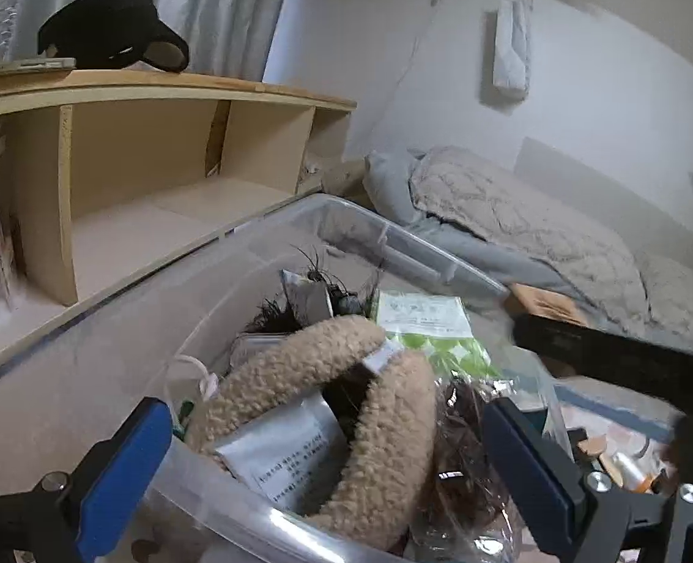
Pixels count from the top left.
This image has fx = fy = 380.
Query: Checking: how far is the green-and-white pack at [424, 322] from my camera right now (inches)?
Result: 12.9
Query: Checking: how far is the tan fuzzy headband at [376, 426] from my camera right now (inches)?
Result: 6.5
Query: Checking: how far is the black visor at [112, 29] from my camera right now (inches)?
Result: 11.8
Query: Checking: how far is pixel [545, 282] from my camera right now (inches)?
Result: 28.9
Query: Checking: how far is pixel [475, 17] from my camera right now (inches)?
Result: 36.7
